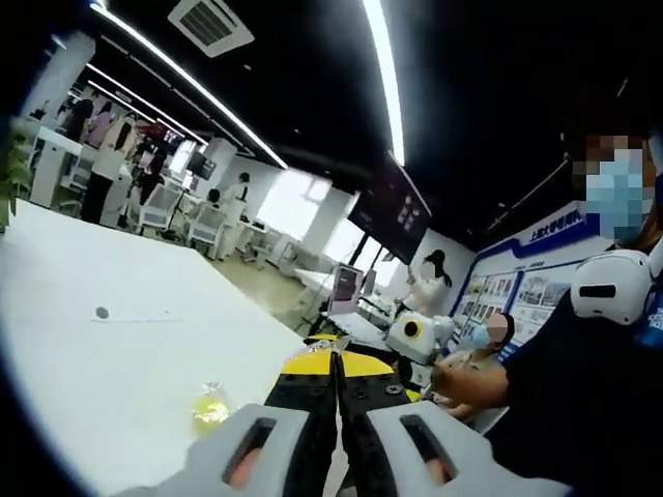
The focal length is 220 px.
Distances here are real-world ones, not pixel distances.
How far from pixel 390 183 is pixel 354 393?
2.992 ft

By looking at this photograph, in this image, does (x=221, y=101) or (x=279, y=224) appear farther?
(x=279, y=224)

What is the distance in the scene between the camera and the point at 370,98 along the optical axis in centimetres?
227.1

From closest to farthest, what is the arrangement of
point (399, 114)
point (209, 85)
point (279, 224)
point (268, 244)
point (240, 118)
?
point (399, 114)
point (209, 85)
point (240, 118)
point (268, 244)
point (279, 224)

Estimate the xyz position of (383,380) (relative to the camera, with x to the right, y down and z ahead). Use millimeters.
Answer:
(19, 51, 73)

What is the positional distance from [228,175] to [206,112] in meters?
2.241

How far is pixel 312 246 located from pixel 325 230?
50.7 centimetres

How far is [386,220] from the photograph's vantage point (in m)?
0.951

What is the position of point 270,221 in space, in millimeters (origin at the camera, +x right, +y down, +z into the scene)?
(-1656, -725, 5471)

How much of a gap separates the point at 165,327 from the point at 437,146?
3075mm

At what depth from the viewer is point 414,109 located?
2012mm

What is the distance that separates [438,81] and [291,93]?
221.1 cm

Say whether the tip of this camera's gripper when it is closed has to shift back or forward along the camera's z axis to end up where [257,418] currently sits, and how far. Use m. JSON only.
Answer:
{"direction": "back", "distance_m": 0.076}

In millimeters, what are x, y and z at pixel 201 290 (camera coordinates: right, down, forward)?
(-514, 158, 723)

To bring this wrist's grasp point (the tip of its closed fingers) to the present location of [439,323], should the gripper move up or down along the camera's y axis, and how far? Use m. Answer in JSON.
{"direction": "down", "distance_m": 0.055}

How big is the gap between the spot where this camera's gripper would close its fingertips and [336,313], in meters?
0.899

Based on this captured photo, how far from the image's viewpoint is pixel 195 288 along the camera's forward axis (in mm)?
706

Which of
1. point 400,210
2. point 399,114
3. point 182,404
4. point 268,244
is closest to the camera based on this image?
point 182,404

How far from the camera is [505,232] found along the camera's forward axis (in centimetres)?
285.9

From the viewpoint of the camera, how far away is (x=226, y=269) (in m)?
3.373

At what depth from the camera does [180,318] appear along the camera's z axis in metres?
0.490

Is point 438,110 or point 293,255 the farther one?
point 293,255

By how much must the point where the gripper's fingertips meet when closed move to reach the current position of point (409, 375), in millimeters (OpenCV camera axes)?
(101, 115, 119)

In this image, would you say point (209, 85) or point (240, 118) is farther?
point (240, 118)

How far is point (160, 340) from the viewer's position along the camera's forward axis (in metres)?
0.358

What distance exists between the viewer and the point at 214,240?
2.888 metres

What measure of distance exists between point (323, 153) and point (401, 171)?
12.672 ft
